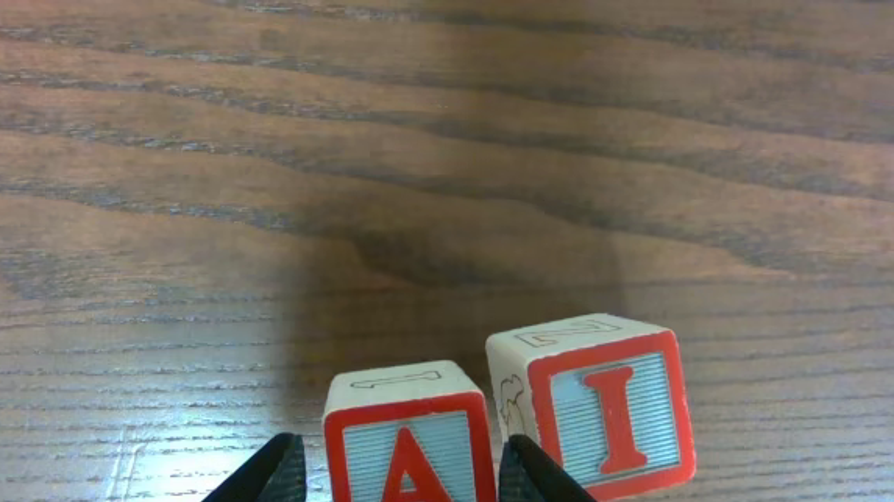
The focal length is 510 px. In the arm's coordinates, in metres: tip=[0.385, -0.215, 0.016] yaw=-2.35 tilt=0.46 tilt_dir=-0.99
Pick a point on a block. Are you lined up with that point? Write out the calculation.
Block: at (406, 418)
Going straight down, the gripper lands at: (393, 459)
Error right in the picture: about 0.002 m
Error up in the picture: about 0.009 m
Picture right, in the arm's axes = (cos(yaw), sin(yaw)) = (cos(-2.35), sin(-2.35)) = (-0.703, -0.711)
Picture up, in the arm's axes = (-sin(yaw), cos(yaw)) = (0.711, -0.703)
Move = error right * picture right + error up * picture up = 0.002 * (-0.703, -0.711) + 0.009 * (0.711, -0.703) = (0.005, -0.008) m
New position = tip + move = (0.385, -0.215) + (0.005, -0.008) = (0.390, -0.223) m
Distance to move = sqrt(0.005^2 + (-0.008)^2) = 0.009 m
Lined up (within 0.02 m)? 0.009 < 0.02, so yes
